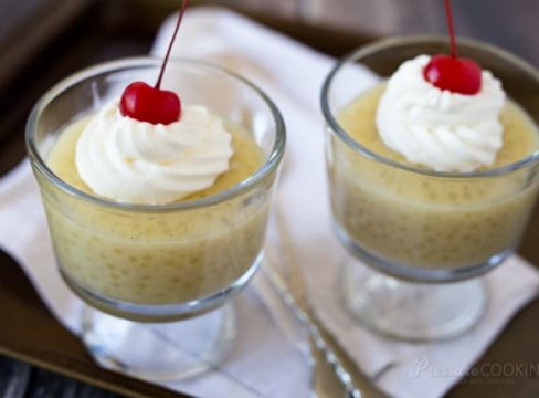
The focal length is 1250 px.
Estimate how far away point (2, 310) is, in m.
0.487
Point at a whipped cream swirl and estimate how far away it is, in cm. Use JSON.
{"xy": [152, 155], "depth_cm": 42.8}
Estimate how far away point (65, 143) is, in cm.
45.7
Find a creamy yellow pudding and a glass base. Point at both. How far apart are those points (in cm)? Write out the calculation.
Creamy yellow pudding: pixel (158, 234), depth ≈ 41.7 cm
Glass base: pixel (160, 344), depth ≈ 48.7 cm
Offset across the image ≈ 4.5 cm
Depth offset = 48.7 - 41.7 = 7.0 cm
Straight-line distance = √(offset across the image² + depth offset²) = √(4.5² + 7.0²) = 8.3 cm
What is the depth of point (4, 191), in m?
0.522
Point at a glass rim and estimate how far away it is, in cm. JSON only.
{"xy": [167, 207], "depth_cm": 40.7}
